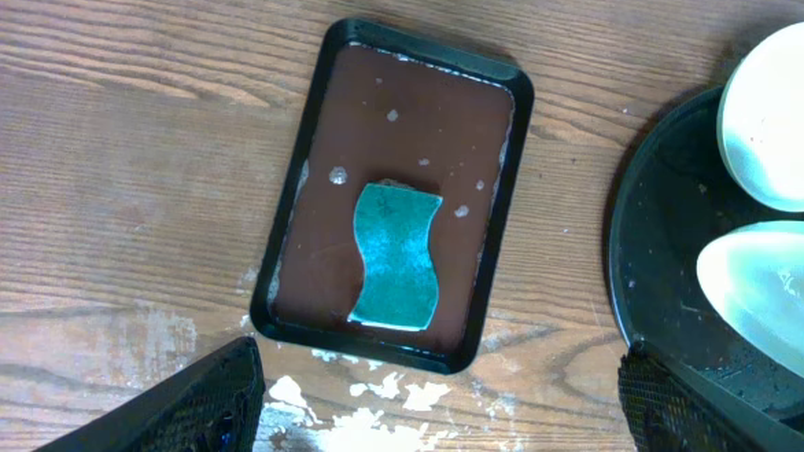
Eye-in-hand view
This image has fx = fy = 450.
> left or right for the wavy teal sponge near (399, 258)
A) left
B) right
A) left
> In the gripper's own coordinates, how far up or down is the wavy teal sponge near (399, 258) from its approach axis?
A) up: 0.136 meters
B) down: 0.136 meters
B) down: 0.136 meters
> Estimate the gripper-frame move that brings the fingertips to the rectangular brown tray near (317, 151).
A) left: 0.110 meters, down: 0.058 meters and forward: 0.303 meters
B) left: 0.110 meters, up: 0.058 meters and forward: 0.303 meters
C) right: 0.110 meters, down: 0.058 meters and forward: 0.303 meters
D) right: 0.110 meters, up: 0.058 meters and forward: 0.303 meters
A) left: 0.110 meters, down: 0.058 meters and forward: 0.303 meters
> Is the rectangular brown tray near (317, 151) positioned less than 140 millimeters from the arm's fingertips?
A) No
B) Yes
A) No
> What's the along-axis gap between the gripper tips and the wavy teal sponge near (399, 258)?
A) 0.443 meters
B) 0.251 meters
B) 0.251 meters
